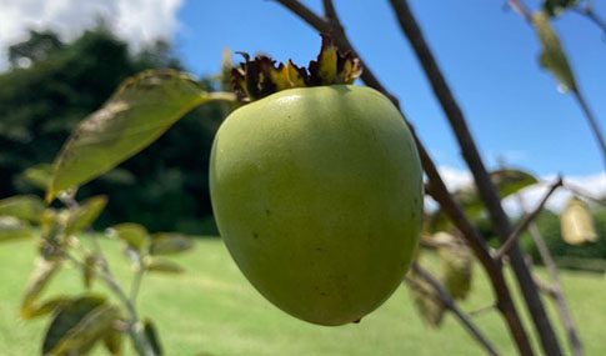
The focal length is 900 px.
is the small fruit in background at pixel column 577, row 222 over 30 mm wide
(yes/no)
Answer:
No
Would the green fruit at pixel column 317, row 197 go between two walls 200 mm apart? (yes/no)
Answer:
Yes
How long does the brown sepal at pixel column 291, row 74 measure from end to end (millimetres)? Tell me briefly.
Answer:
around 44 mm
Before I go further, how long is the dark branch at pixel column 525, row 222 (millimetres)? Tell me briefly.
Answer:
That's around 38 mm.
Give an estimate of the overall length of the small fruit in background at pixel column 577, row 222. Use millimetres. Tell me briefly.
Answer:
I'd put the small fruit in background at pixel column 577, row 222 at 24 mm.
